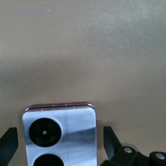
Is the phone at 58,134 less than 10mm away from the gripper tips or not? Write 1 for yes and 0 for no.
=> 0
